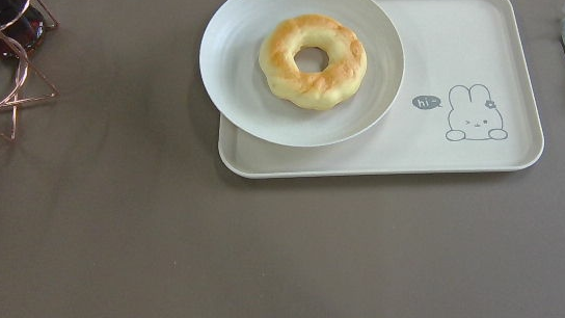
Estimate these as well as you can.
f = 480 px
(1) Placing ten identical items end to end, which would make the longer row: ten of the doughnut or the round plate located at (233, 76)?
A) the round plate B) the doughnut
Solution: A
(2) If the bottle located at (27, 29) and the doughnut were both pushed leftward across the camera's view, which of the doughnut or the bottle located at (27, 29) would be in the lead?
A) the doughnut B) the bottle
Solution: B
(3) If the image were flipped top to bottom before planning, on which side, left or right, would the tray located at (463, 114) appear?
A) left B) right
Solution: B
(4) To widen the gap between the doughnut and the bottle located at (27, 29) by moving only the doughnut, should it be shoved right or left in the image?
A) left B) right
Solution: B
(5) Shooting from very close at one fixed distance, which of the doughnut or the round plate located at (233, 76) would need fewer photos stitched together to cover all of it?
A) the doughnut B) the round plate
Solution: A
